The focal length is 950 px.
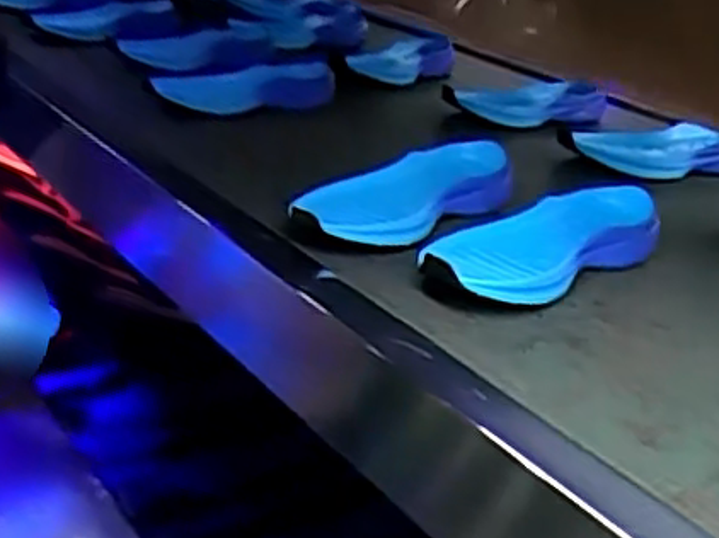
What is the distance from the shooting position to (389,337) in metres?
0.61

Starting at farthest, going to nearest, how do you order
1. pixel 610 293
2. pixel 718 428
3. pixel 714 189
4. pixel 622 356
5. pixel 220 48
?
pixel 220 48
pixel 714 189
pixel 610 293
pixel 622 356
pixel 718 428

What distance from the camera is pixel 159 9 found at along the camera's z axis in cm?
146.8

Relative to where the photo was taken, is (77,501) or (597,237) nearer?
(597,237)

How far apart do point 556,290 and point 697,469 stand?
21.2cm

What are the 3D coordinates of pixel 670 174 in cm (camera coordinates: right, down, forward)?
(35.6, -10.8, 107.4)

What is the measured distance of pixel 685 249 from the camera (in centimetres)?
85.3

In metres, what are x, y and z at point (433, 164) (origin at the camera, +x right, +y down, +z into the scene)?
(0.069, -0.096, 0.879)

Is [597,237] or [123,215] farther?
[123,215]

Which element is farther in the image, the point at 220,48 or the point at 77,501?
the point at 220,48

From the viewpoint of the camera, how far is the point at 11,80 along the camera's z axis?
109.3cm

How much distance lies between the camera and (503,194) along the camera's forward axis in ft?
2.83

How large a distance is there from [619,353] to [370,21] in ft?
3.73

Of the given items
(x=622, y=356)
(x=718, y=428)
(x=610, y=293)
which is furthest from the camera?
(x=610, y=293)

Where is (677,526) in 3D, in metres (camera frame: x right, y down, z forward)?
(0.158, 0.129, 0.459)

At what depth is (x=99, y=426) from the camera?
1.30 metres

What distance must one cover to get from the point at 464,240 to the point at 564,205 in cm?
10.9

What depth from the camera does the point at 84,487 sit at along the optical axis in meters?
1.12

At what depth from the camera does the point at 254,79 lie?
116.9 cm

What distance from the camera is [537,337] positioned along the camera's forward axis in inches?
25.61

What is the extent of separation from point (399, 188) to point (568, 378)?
0.30 meters

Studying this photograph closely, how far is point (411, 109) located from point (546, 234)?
1.453ft

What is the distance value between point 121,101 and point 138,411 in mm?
449
